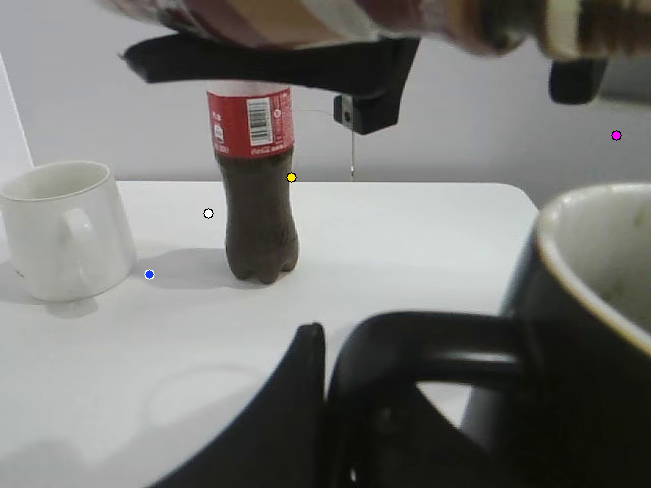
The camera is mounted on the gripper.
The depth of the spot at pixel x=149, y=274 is 42.8 cm.
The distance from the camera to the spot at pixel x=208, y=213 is 53.0 cm.
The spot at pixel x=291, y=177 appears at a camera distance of 64.0 cm.
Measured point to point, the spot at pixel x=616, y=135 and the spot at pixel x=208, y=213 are 48.7 cm apart.
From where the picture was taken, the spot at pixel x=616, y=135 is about 60.3 cm away.
